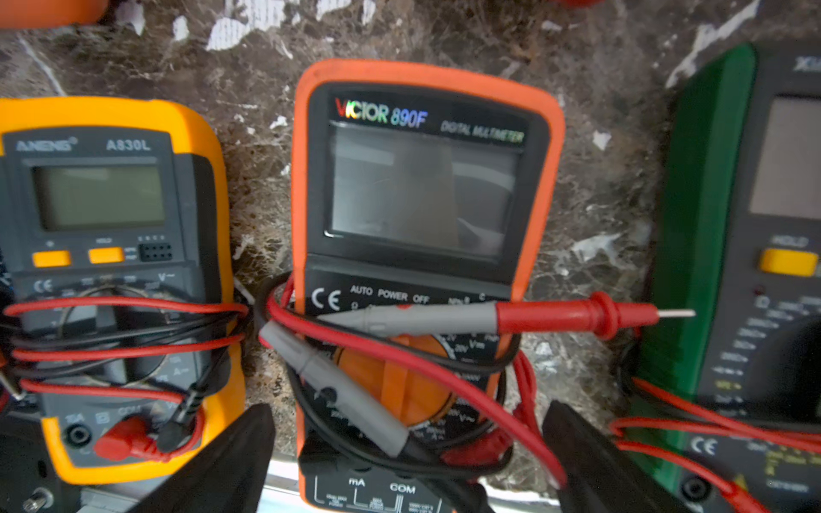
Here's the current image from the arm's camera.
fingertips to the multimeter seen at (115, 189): 13 centimetres
